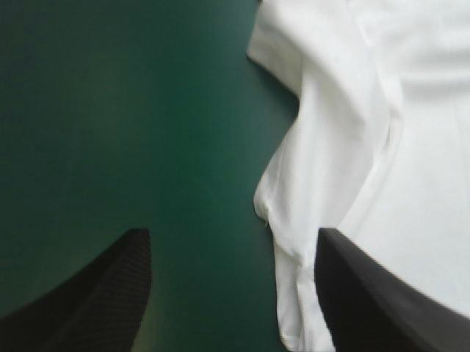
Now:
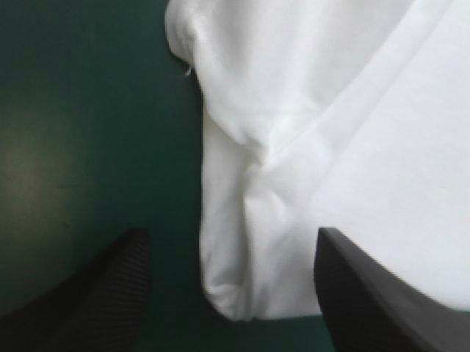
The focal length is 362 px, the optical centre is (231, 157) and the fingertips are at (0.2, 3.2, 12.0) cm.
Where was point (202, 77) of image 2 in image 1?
[272, 226]
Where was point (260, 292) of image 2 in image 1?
[309, 336]
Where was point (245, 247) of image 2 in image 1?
[300, 312]
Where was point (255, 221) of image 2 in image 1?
[303, 297]
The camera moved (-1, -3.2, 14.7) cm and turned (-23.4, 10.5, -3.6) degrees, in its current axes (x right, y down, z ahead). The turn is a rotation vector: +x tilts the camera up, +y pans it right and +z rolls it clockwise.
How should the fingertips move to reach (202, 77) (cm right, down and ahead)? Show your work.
In image 1: (272, 226)
Lens distortion: small
Corrected for the turn = (272, 226) rotated by (23.4, -10.5, 3.6) degrees = (205, 76)
Disparity in x = 205 - 202 = 3 px, too small to triangulate
Depth ≈ 11.0 cm
Right of the camera = (x - centre x) · depth / focal length = (202 - 231) · 11.0 / 362 = -0.9 cm
Down from the camera = (y - centre y) · depth / focal length = (77 - 157) · 11.0 / 362 = -2.4 cm
From the fingertips = (right, down, depth) - fingertips = (-0.9, -2.4, 11.0) - (0.2, 3.2, 12.0) = (-1.1, -5.6, -1.0) cm
Between the fingers? no
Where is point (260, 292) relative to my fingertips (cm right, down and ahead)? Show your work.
In image 1: (309, 336)
Lens distortion: small
Corrected for the turn = (309, 336) rotated by (23.4, -10.5, 3.6) degrees = (231, 175)
Disparity in y = 175 - 292 = -117 px
Pixels from centre = 175 - 157 = 18 px
Depth = (focal length · move down - pixels from centre · move ahead) / disparity = (362 · (-3.2) - 18 · 14.7) / (-117) = (-1158.4 - 264.6) / (-117) = -1423 / (-117) = 12.2 cm
Right of the camera = (x - centre x) · depth / focal length = (260 - 231) · 12.2 / 362 = 1.0 cm
Down from the camera = (y - centre y) · depth / focal length = (292 - 157) · 12.2 / 362 = 4.5 cm
From the fingertips = (right, down, depth) - fingertips = (1.0, 4.5, 12.2) - (0.2, 3.2, 12.0) = (0.8, 1.3, 0.2) cm
Between the fingers? maybe
